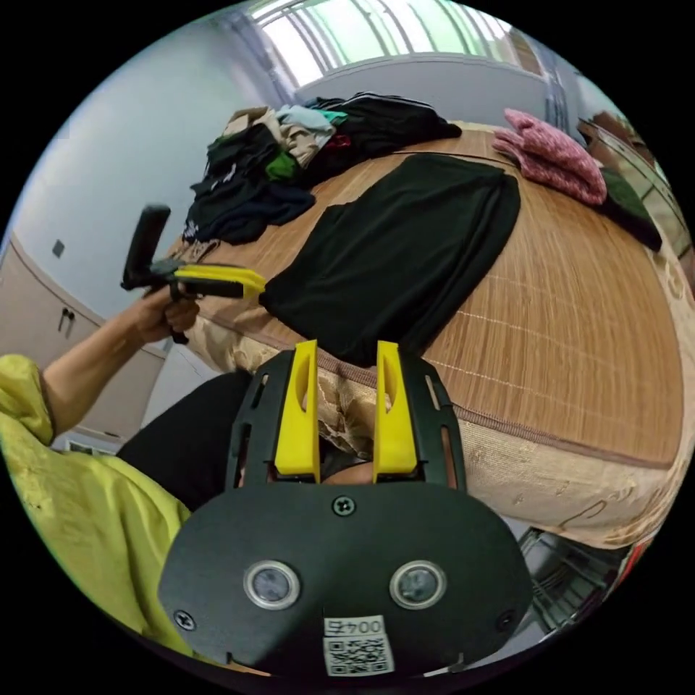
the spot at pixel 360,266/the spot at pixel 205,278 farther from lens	The spot at pixel 360,266.
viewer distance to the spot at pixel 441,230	26.4 centimetres.
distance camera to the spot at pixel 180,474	20.2 centimetres.
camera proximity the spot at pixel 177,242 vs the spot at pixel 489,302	The spot at pixel 489,302.
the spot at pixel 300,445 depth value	6.6 centimetres.
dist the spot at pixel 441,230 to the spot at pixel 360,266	14.6 centimetres.
